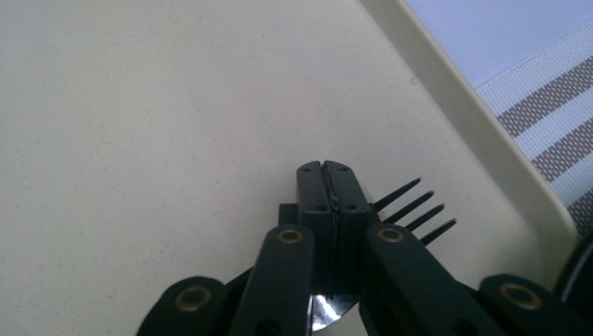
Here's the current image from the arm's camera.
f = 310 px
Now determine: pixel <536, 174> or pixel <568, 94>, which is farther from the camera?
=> pixel <568, 94>
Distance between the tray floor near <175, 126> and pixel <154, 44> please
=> 39 mm
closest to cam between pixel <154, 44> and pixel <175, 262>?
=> pixel <175, 262>
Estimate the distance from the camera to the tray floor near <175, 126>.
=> 118 mm
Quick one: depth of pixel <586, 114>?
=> 135 mm
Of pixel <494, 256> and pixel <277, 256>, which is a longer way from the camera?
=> pixel <494, 256>
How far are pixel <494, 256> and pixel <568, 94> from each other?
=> 86 mm
